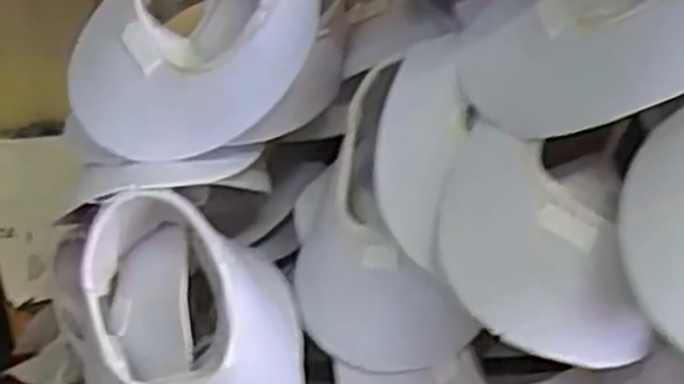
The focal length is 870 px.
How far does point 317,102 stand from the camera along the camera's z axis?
0.487 m

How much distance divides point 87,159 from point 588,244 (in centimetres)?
24.7

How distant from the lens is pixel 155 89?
419mm

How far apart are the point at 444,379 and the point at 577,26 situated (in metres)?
0.169

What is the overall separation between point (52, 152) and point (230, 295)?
15.84 inches

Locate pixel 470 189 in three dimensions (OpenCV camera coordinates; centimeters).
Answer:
(5.5, -0.1, 38.6)

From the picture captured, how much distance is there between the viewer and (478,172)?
0.387 meters

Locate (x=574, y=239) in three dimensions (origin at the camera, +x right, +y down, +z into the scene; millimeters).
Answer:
(91, 18, 358)

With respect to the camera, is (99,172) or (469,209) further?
(99,172)

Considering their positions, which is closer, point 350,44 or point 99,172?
point 99,172

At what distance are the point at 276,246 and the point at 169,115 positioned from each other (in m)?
0.151

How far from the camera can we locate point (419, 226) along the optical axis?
39.3cm

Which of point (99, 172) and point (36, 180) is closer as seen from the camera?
point (99, 172)

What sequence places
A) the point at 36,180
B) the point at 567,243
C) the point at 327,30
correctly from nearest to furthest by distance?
the point at 567,243
the point at 327,30
the point at 36,180

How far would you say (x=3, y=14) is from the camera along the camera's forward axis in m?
0.704

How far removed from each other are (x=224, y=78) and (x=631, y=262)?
0.622 feet

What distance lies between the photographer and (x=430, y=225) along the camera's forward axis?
391mm

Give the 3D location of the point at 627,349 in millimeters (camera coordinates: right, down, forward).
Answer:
(106, 59, 346)

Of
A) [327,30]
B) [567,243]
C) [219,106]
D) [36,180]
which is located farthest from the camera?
[36,180]

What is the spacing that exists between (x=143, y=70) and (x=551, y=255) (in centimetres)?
20.8

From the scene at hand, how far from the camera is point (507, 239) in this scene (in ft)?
1.204

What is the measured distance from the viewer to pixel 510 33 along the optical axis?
15.78 inches

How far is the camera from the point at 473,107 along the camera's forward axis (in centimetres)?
41.0
